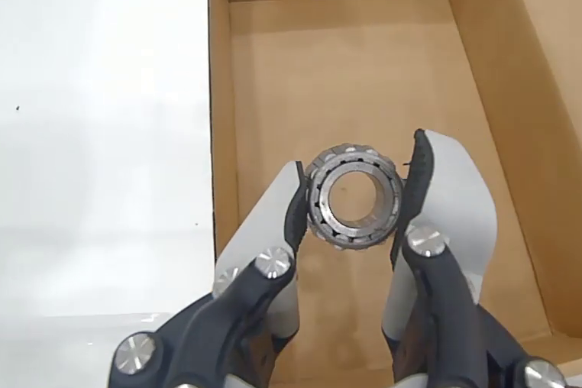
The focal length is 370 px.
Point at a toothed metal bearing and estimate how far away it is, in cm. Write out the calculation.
Position in the image: (344, 160)
Edges: (354, 144), (354, 249)
Size in the image = 249 - 144 = 105 px
Real size ≈ 3.5 cm
Distance from the camera = focal length × real size / size in the image = 370 × 3.5 / 105 = 12.3 cm
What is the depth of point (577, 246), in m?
0.21
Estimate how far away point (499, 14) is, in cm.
26.8
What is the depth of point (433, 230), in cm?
8.6
